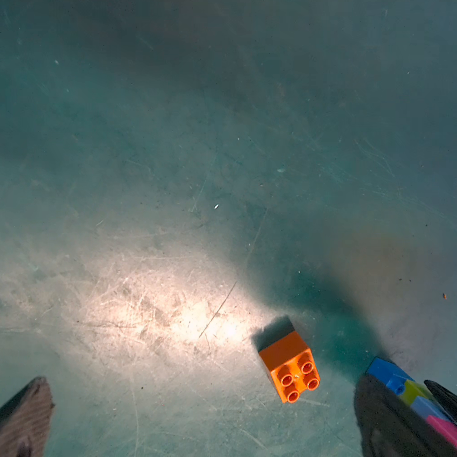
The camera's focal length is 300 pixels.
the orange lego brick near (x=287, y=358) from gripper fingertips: 13.6 cm
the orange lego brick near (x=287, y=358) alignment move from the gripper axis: 5.7 cm right; 9.6 cm down
